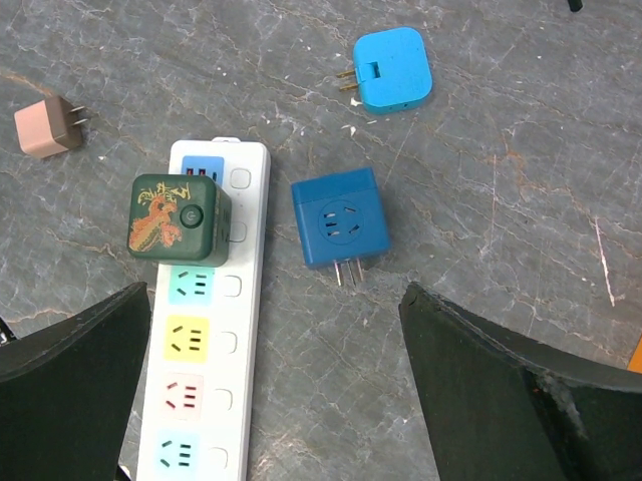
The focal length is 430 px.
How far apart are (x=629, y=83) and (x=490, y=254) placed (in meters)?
0.179

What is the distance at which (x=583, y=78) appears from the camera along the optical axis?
1.222ft

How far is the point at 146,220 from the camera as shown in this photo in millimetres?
270

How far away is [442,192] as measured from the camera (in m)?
0.361

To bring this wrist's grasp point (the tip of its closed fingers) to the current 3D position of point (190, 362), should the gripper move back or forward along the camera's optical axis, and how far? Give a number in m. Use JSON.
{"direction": "forward", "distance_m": 0.167}

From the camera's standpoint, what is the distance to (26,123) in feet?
1.138

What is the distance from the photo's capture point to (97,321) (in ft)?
0.332

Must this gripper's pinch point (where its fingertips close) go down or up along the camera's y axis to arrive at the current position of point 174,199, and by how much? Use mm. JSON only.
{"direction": "up", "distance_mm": 43}

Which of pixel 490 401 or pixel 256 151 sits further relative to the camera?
pixel 256 151

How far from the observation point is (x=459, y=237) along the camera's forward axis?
0.356 m

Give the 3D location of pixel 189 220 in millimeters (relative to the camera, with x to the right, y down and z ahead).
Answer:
(-84, -12, 268)

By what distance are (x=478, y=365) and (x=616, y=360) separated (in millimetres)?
316

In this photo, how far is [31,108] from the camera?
13.69 inches

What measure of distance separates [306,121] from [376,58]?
7.6 centimetres

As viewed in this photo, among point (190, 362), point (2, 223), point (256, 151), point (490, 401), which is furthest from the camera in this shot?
point (2, 223)

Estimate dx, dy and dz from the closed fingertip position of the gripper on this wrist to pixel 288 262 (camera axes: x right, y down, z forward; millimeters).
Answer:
(-11, 0, 206)

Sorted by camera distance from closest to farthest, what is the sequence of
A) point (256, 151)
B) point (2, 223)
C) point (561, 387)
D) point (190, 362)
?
1. point (561, 387)
2. point (190, 362)
3. point (256, 151)
4. point (2, 223)

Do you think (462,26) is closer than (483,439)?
No

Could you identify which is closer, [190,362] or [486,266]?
[190,362]

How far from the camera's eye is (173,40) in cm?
38.2

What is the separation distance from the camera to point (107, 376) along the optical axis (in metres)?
0.106

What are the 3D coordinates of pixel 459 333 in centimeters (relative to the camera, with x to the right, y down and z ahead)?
(3.2, 2.2, 10.4)

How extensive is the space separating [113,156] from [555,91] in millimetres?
377

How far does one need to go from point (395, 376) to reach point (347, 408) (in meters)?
0.045

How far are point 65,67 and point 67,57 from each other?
0.010m

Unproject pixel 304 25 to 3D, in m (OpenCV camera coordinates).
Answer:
(-0.015, -0.190, 0.382)

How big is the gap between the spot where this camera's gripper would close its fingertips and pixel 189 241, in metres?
0.139
